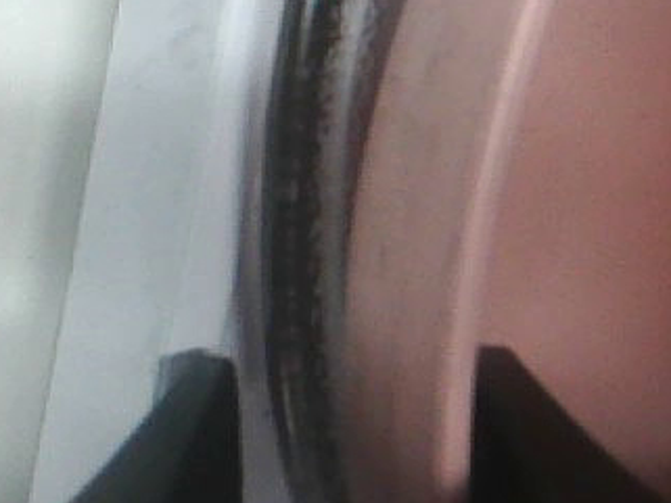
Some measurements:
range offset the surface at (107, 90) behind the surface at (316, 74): 2.2 cm
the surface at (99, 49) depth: 14.7 cm
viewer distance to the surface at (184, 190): 11.9 cm
